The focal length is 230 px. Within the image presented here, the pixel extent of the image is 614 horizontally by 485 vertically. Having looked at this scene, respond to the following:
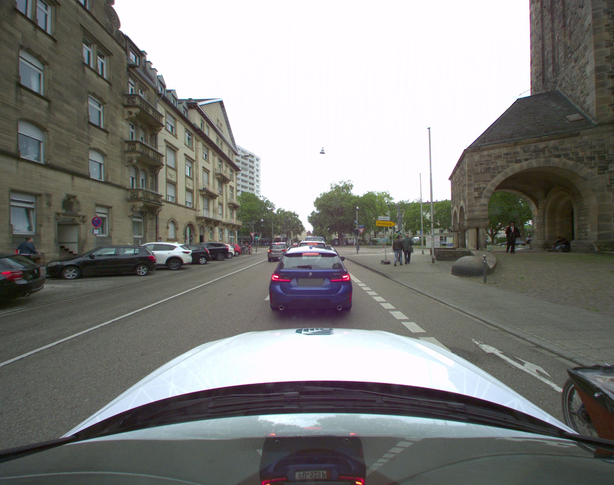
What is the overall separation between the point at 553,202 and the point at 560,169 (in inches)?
178

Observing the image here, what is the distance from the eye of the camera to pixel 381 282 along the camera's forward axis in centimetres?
865

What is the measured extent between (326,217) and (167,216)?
168 ft

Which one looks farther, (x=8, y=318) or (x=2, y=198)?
(x=2, y=198)

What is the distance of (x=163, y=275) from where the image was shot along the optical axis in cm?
1188

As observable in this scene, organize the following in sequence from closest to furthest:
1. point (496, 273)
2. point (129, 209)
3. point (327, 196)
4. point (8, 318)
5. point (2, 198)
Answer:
point (8, 318) < point (496, 273) < point (2, 198) < point (129, 209) < point (327, 196)

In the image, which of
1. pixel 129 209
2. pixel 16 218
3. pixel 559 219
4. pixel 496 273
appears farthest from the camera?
pixel 129 209

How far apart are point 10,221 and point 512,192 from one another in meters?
31.4

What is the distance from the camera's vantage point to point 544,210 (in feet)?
53.4

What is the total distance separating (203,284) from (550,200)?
22.0 metres

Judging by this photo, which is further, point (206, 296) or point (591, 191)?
point (591, 191)

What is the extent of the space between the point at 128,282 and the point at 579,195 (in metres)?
23.3

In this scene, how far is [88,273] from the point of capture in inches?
405

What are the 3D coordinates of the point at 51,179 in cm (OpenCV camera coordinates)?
(-1431, -337, 1266)

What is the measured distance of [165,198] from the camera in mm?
22677

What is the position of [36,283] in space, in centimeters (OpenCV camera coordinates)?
(-762, 115, 638)

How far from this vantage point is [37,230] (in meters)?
12.1

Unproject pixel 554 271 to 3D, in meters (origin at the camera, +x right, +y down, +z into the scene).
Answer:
(8.85, 1.08, 8.38)

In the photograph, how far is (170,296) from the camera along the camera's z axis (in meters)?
6.87

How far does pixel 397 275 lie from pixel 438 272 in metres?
1.70

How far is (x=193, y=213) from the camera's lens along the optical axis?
91.8 ft

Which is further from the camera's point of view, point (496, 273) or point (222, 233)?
point (222, 233)

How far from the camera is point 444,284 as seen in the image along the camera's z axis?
302 inches
